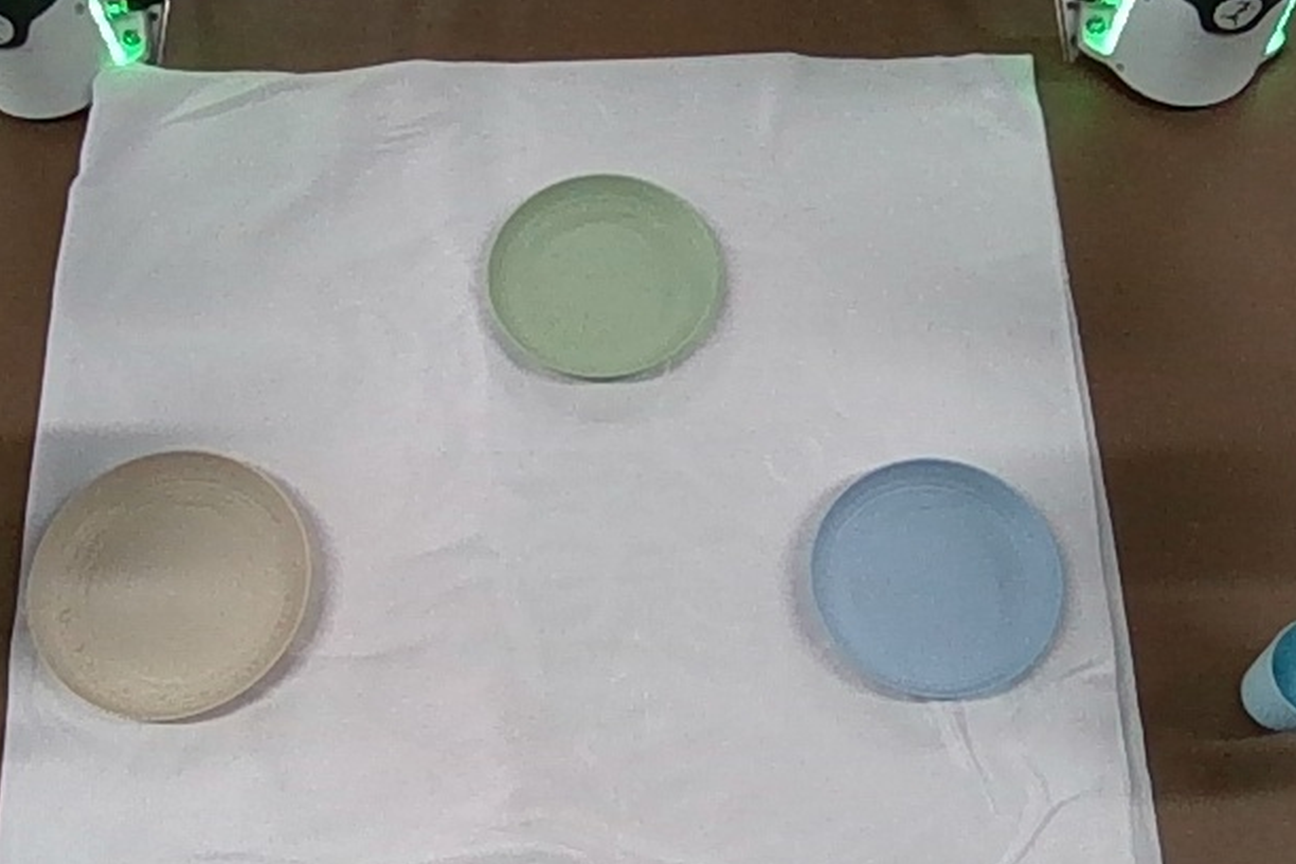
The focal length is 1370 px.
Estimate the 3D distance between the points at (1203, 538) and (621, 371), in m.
0.505
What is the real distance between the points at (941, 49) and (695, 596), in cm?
60.0
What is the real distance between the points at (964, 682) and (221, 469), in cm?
63.1
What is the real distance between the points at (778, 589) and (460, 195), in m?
0.461
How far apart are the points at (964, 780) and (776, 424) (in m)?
0.332
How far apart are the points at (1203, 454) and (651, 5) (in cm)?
66.0
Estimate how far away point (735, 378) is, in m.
1.179
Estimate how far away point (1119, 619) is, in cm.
110.9
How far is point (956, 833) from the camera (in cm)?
103.7
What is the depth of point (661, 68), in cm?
128.7
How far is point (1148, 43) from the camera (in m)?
1.244
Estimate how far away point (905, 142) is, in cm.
126.4
